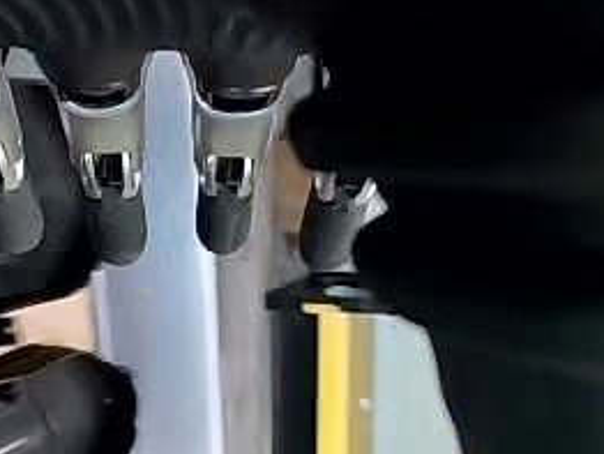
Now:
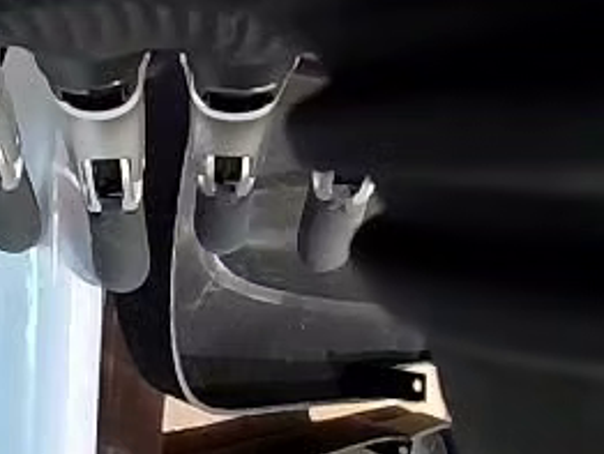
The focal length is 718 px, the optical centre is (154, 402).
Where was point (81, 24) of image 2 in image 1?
on the gripper
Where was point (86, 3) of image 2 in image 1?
on the gripper
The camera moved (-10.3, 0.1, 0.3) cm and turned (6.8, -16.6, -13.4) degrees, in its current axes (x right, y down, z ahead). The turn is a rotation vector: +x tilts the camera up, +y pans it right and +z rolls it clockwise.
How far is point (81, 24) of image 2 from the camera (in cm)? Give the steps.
In image 1: it moves with the camera, so can't triangulate
Depth ~ 8.0 cm
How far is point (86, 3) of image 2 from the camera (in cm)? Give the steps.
In image 1: it moves with the camera, so can't triangulate
Depth ~ 7.5 cm
